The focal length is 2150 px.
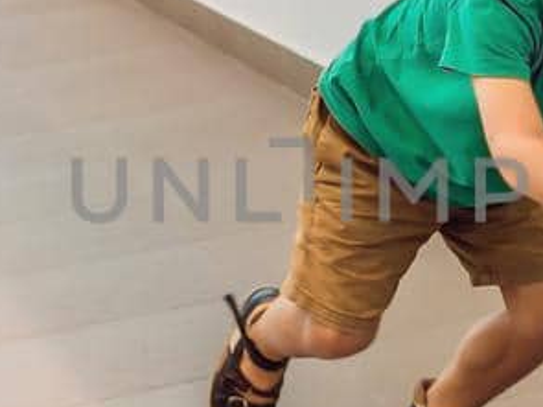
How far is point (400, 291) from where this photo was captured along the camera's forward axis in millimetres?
3272

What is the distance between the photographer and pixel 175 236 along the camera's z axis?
11.6 ft

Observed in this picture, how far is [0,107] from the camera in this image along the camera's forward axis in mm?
4343

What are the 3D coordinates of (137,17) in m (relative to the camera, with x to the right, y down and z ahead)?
(-0.31, -0.43, 5.02)

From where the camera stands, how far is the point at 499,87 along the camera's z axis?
199 cm

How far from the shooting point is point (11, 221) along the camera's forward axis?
12.0 ft

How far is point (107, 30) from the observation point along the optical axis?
4.93 meters

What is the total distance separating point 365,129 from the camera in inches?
93.1

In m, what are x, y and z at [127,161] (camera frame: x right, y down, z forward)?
(-0.26, -0.08, 3.96)

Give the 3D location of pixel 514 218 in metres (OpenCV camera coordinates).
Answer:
(0.27, 0.02, 2.41)

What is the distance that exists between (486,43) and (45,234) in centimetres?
168

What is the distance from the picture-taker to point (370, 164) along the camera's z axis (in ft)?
7.79

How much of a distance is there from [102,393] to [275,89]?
1530 mm

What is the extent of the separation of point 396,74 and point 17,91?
2.29m

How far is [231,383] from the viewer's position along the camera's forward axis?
268 centimetres

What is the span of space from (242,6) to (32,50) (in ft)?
1.70
